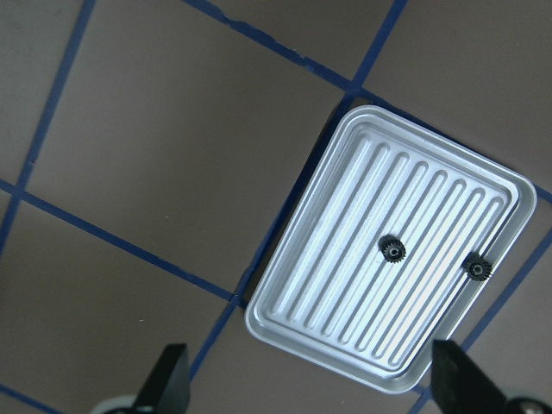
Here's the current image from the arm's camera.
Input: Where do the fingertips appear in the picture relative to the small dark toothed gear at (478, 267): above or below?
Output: below
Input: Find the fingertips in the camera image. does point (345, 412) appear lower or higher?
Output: lower
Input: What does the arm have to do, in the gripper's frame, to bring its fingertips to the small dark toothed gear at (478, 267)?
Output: 18.2 centimeters right, 2.6 centimeters down, 22.8 centimeters forward
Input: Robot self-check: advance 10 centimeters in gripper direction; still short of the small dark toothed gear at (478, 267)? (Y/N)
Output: Y
